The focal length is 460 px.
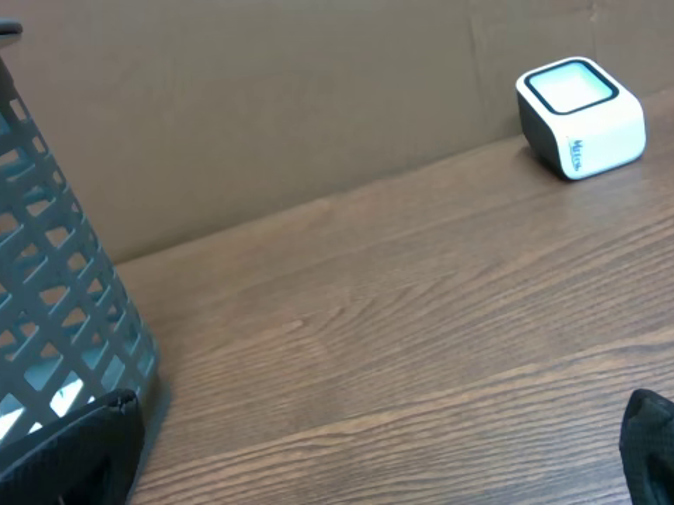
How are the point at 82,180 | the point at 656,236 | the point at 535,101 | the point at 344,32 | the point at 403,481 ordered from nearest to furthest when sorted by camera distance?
the point at 403,481, the point at 656,236, the point at 535,101, the point at 344,32, the point at 82,180

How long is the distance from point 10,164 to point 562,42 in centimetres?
56.7

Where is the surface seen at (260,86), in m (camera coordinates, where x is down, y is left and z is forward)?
(-0.205, 0.093, 0.571)

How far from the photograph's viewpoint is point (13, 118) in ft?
0.902

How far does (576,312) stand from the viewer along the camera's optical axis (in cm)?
31.0

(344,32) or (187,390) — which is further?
(344,32)

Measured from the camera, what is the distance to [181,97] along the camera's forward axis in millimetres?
582

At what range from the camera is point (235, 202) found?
652 millimetres

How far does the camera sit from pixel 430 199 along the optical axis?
0.519 metres

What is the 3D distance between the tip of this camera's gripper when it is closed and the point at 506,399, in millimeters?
212

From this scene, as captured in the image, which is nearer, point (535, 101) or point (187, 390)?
point (187, 390)

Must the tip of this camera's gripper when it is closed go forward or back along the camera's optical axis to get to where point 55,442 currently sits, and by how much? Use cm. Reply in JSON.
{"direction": "back", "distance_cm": 1.9}

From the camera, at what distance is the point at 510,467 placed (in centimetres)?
23.9

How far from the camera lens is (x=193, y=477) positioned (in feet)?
1.023

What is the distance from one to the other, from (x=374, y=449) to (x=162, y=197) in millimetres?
497

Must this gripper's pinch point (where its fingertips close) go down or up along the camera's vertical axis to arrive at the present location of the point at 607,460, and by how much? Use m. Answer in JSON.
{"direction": "down", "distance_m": 0.074}

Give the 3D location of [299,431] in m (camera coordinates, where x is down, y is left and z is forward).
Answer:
(0.121, 0.025, 0.311)

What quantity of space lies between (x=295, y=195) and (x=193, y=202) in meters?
0.143

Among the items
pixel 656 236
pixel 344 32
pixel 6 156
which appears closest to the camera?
pixel 6 156

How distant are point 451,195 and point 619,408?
0.448 m

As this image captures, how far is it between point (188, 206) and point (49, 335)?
421 mm

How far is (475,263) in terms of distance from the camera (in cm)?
39.7

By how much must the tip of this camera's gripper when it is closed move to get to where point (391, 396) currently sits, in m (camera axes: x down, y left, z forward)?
(0.064, -0.030, 0.214)

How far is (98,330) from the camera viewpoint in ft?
0.976

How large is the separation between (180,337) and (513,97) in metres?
0.484

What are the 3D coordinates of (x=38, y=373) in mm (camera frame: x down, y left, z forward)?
(65, 158, 254)

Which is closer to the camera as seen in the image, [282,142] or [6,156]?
[6,156]
